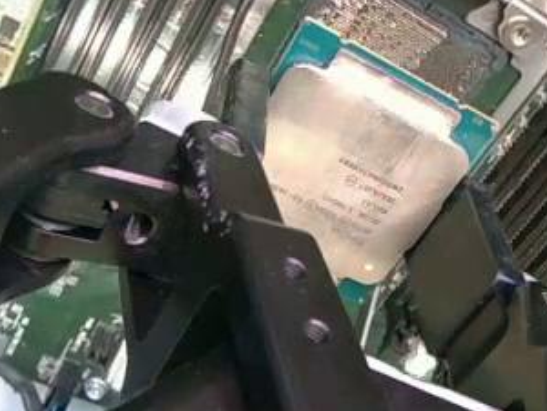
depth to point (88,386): 249 millimeters.
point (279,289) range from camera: 81 millimeters.
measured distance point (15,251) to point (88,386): 162 millimeters.
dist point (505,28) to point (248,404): 138 millimeters.
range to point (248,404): 73 millimeters.
